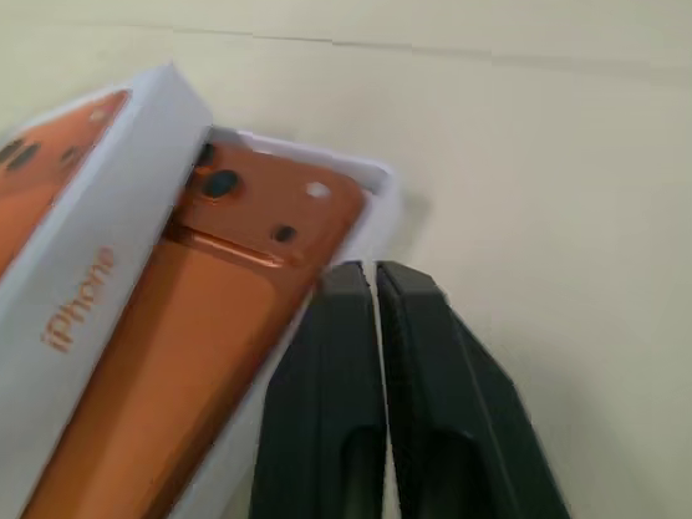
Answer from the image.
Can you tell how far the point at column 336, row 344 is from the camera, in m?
0.068
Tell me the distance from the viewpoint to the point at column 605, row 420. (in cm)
11.7
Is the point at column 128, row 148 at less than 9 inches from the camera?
yes
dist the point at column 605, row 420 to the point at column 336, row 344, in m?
0.083
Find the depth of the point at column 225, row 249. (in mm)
145
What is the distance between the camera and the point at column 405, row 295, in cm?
7.9
